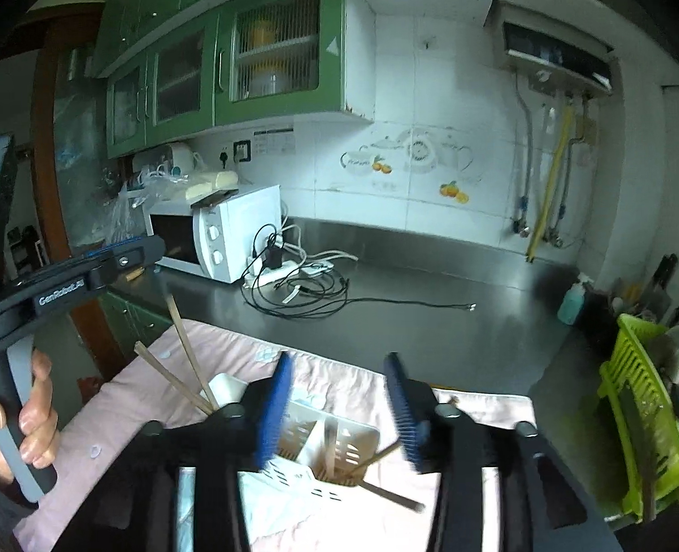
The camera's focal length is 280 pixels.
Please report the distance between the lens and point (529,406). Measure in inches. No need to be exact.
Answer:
15 in
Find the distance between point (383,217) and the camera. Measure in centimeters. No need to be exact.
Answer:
92 cm
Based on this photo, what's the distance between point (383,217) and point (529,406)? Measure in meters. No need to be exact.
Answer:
0.72 m
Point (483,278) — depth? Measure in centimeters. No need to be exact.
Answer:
86 cm
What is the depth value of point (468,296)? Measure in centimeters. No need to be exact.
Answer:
77 cm
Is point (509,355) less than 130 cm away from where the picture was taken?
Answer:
yes
